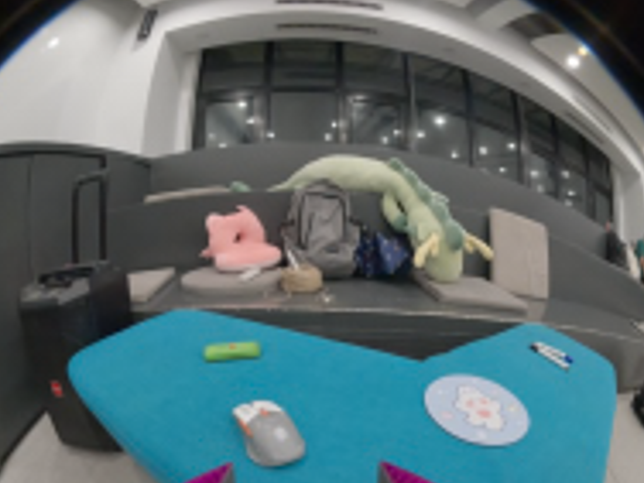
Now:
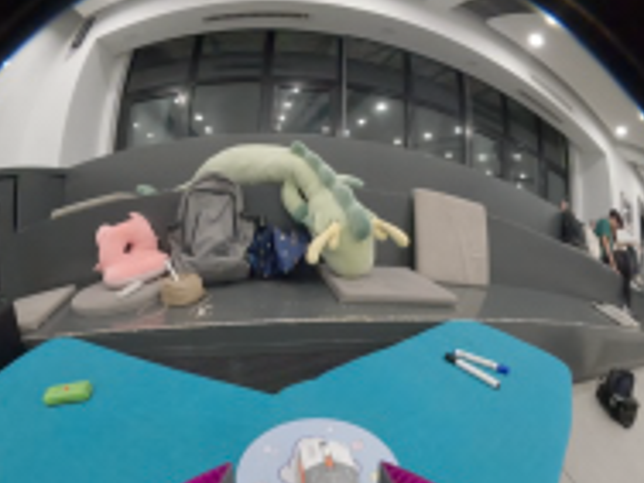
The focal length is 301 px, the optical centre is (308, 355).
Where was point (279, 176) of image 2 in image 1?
[380, 188]
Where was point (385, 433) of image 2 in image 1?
[507, 388]
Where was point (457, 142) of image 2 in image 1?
[513, 159]
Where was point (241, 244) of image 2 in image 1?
[350, 245]
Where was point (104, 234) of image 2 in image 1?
[214, 222]
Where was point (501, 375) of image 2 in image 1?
[569, 364]
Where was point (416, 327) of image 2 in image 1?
[501, 325]
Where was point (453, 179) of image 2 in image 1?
[516, 199]
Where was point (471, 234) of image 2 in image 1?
[535, 251]
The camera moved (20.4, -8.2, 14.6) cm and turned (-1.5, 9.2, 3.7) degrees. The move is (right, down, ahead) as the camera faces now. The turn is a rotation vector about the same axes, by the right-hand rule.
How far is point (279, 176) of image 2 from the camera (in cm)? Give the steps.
In image 1: (380, 188)
Lens distortion: too large to triangulate
Estimated depth ≈ 107.5 cm
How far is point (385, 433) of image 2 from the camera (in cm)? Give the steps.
In image 1: (507, 388)
Lens distortion: too large to triangulate
Estimated depth ≈ 40.9 cm
